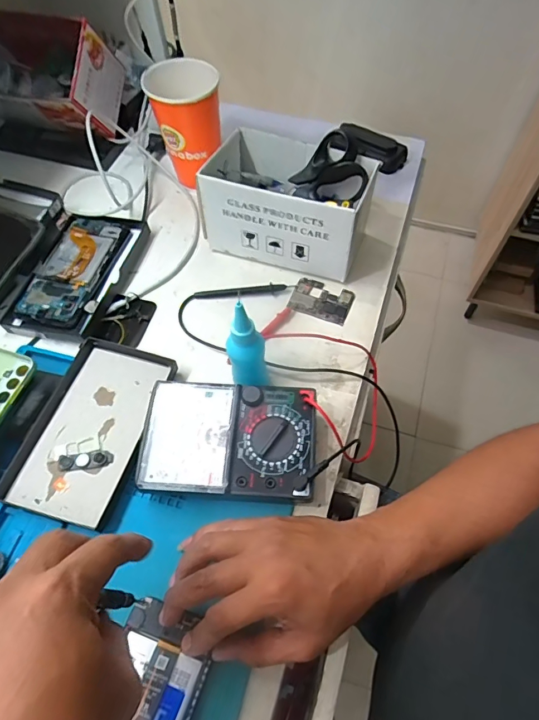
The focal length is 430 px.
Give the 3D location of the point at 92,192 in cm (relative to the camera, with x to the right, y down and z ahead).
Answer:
(-23.7, -22.2, 60.2)

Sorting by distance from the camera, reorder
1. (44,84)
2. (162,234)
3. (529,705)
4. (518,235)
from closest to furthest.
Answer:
(529,705)
(162,234)
(44,84)
(518,235)

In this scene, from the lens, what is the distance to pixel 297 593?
0.282 m

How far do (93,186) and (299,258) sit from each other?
0.316 metres

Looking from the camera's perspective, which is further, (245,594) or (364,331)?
(364,331)

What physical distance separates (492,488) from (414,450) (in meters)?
0.824

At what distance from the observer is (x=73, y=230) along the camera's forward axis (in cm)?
54.9

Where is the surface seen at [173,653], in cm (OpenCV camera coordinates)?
(-7.1, 22.0, 31.3)

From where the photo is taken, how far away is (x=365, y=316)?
48.1 centimetres

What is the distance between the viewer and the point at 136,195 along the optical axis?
60.9 cm

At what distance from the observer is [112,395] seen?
432mm

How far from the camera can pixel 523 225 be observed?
101.8 cm

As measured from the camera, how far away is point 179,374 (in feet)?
1.494

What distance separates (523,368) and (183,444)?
1270 millimetres

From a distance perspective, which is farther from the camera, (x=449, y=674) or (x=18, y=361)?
(x=18, y=361)

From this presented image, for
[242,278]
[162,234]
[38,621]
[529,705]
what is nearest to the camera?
[38,621]

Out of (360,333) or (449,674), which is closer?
(449,674)

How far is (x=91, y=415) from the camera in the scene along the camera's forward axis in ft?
1.378

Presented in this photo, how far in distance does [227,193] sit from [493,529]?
41.0 cm

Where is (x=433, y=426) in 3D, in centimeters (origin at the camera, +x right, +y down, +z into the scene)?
(46.9, 19.0, 119.6)

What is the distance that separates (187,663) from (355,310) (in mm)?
365

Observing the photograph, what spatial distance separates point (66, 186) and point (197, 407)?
0.434m

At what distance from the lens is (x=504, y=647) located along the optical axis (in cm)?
23.2
